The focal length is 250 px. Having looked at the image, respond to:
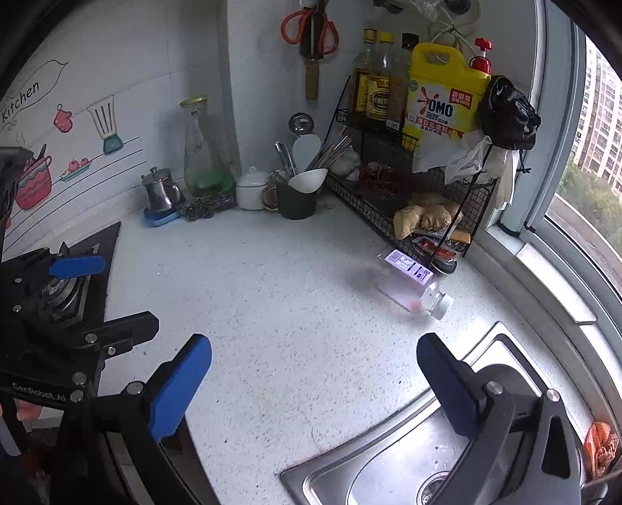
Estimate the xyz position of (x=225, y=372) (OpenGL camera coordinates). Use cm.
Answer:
(-11.3, -15.5, -27.7)

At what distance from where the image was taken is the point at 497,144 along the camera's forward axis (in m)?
0.22

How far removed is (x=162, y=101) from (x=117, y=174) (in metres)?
0.24

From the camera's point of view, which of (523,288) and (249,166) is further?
(249,166)

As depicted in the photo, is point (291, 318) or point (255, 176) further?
point (255, 176)

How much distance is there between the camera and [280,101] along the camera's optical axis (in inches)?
18.59

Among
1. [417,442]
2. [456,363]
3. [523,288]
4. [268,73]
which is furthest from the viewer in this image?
[268,73]

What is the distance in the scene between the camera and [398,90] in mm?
365

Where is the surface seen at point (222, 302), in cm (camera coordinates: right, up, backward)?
(-14.0, -7.8, -36.1)

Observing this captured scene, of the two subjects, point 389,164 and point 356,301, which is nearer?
point 356,301

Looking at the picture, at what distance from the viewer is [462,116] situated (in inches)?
10.74

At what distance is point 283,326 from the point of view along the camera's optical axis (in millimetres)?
332

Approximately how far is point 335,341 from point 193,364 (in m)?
0.25

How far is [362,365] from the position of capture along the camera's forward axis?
28.7 cm

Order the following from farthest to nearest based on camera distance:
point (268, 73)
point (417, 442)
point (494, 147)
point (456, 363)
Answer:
point (268, 73) > point (494, 147) > point (417, 442) > point (456, 363)

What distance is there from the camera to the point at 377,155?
0.57m

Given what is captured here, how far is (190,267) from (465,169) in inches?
18.73

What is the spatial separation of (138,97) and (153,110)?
0.201 feet

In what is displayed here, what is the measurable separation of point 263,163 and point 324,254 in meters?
0.29

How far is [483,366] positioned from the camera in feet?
0.89

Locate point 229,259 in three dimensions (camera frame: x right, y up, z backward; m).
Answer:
(-0.150, -0.012, -0.430)

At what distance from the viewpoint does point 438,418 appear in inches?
8.93

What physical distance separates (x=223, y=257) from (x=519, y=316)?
0.58m
